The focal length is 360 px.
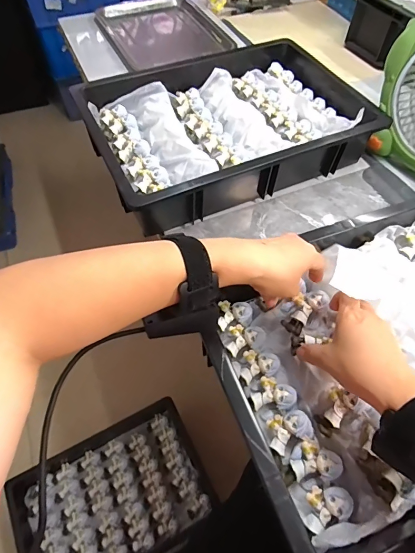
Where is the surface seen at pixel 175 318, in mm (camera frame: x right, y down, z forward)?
(-29, 38, 322)

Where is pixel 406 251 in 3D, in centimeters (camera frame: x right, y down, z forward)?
(27.2, -3.4, 49.2)

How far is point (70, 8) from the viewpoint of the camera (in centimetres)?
164.2

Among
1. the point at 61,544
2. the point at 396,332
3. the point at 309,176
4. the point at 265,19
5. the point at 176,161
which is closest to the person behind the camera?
the point at 396,332

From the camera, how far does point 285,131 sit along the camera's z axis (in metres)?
0.619

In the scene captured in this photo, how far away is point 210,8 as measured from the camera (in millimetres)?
972

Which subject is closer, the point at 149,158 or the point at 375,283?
the point at 375,283

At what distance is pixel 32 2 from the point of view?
63.53 inches

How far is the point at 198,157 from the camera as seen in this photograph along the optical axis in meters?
0.547

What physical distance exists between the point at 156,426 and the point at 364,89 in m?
0.979

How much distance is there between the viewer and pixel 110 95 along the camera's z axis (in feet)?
2.068

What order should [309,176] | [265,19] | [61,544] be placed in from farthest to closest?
1. [265,19]
2. [61,544]
3. [309,176]

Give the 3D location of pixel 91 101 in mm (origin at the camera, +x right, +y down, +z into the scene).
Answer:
(-199, -302, 621)

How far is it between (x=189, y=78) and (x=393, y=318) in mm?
561

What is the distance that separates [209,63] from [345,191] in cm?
35.8

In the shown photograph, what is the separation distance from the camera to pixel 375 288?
0.422 m

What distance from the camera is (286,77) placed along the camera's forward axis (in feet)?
2.275

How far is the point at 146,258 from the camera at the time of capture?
0.263 metres

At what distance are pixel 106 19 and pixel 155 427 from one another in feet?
3.609

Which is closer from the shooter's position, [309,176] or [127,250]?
[127,250]

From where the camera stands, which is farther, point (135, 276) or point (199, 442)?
point (199, 442)

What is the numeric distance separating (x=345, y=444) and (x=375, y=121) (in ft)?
1.536
